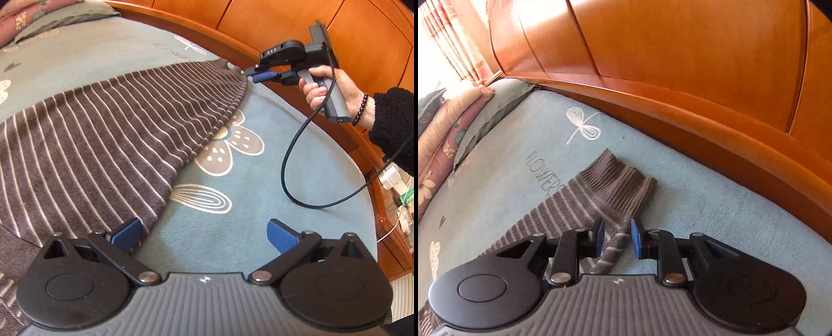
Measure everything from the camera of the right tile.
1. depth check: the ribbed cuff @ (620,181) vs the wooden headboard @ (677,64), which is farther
the ribbed cuff
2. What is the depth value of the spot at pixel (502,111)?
around 0.526 metres
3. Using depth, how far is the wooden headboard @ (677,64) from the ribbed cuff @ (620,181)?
around 0.132 metres
